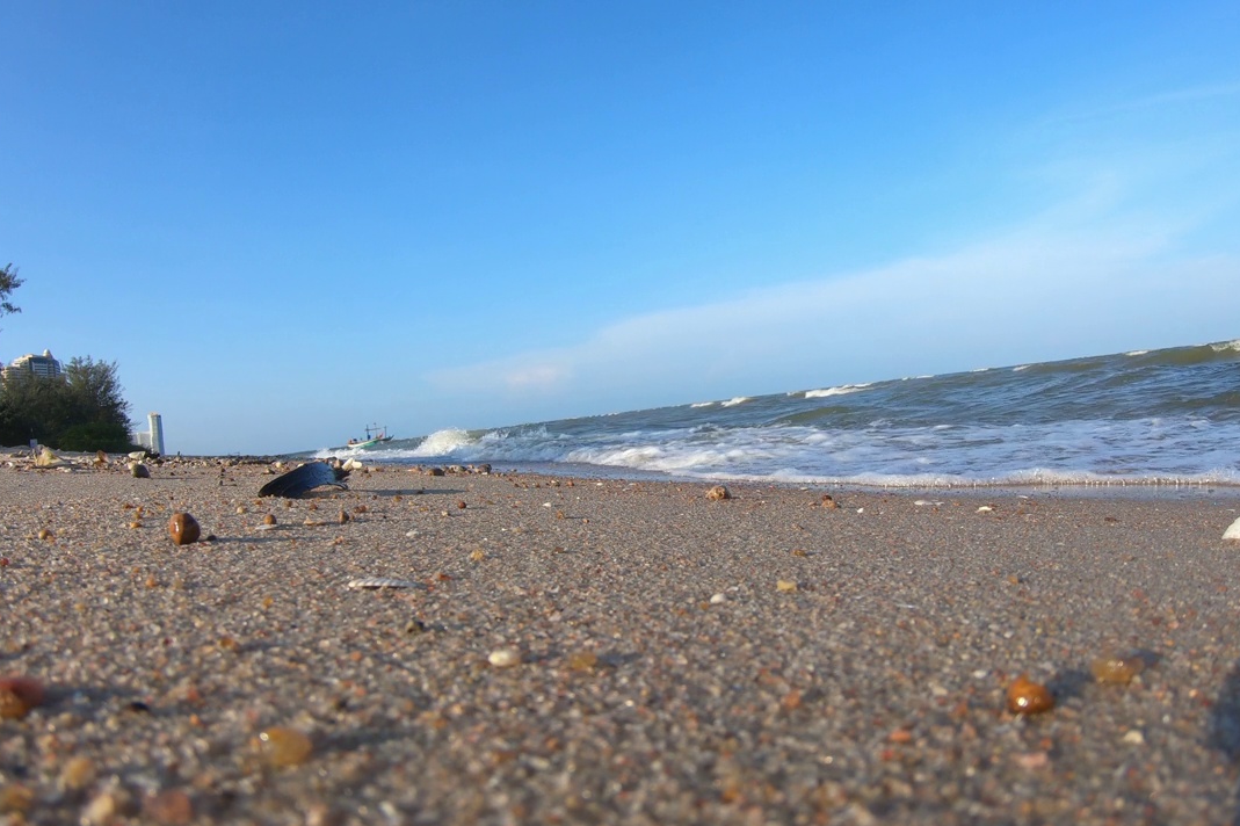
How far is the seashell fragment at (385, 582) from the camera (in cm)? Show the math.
Opposite edges: (347, 584), (423, 584)
Real size ≈ 3.0 cm
Apparent size = 423 − 347 = 76 px
Focal length ≈ 980 px
Depth = focal length × real size / apparent size = 980 × 3.0 / 76 = 38.7 cm
